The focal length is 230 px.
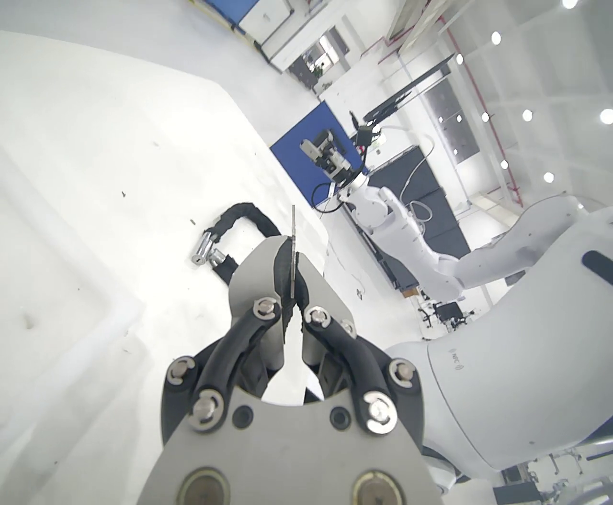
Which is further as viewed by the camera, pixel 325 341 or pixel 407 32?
pixel 407 32

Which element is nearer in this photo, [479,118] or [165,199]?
[165,199]

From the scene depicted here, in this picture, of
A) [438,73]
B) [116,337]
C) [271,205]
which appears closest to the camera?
[116,337]

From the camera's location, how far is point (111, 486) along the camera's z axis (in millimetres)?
133

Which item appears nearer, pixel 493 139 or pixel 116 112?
pixel 116 112

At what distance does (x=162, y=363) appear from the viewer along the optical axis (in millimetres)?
201

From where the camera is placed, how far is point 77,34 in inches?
43.81

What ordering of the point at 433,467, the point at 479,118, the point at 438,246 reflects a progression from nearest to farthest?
the point at 433,467
the point at 438,246
the point at 479,118

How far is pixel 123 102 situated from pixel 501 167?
7.658 m

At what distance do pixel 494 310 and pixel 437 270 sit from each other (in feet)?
0.700

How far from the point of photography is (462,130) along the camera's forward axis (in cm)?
530.7

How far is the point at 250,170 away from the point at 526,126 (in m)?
6.226

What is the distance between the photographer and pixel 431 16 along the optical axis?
13.672 ft

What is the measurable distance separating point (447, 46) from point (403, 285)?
551.6 centimetres

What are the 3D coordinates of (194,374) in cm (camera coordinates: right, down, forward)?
(-3.1, 3.7, 7.1)

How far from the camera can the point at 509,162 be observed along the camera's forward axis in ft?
16.845

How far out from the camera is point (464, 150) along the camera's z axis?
5.471 meters

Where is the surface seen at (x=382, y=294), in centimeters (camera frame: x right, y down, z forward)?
(158.4, 67.2, 404.2)

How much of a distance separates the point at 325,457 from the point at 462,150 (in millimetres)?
7385

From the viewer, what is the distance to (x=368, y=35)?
5087 millimetres

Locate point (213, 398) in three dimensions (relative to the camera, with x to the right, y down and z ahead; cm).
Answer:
(-2.1, 3.8, 6.0)

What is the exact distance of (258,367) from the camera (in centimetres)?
8.6

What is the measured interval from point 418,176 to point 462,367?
3.991m
